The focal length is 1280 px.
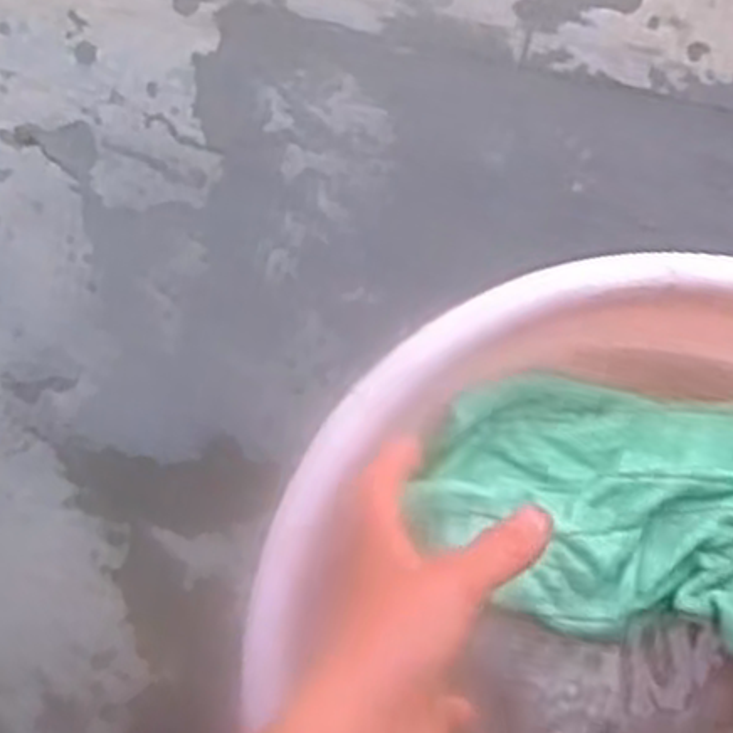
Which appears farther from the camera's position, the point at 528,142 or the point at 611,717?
the point at 528,142

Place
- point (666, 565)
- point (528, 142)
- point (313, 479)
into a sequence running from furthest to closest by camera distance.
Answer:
1. point (528, 142)
2. point (666, 565)
3. point (313, 479)

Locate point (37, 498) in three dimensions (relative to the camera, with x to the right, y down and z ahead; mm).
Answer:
(-163, 65, 629)

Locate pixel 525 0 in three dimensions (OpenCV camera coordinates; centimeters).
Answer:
(11.0, -25.3, 88.7)

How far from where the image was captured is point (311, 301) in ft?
2.117

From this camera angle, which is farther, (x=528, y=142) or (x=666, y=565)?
(x=528, y=142)

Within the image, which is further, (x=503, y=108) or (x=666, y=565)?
(x=503, y=108)

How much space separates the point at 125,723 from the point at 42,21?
36.4cm

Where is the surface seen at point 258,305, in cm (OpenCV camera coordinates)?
(-5.5, -3.1, 64.4)

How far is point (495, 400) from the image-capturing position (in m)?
0.571

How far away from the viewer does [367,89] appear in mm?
666

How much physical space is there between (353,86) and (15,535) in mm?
286

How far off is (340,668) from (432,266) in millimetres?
288

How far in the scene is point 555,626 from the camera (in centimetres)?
57.6

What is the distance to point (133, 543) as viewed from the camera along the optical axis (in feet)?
2.049

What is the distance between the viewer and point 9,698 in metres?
0.612

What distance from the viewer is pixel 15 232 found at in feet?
2.139

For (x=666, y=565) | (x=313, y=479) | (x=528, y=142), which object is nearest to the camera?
(x=313, y=479)

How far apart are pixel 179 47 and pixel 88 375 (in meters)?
0.179

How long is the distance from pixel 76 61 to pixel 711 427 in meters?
0.373

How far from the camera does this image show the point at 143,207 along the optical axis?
655mm

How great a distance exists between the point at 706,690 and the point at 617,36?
0.482 metres

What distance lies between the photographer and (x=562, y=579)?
1.893 feet
